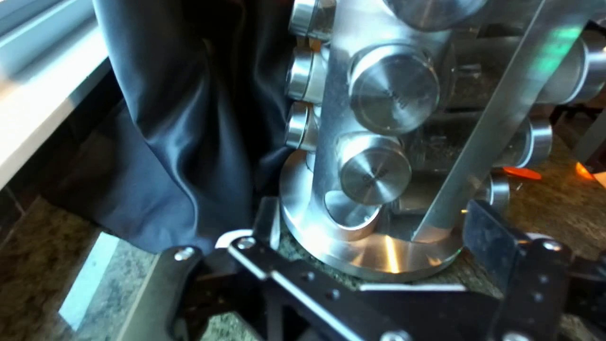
the spot at x=147, y=185 camera depth:
33 cm
depth of the dark curtain at x=189, y=119:
32 cm
depth order the spot at x=63, y=158 vs the spot at x=44, y=119 - farther:
the spot at x=63, y=158
depth to the spot at x=66, y=308:
26 cm
the spot at x=44, y=119 to the dark curtain at x=189, y=119 dist:
12 cm
camera depth of the spot at x=111, y=184:
33 cm
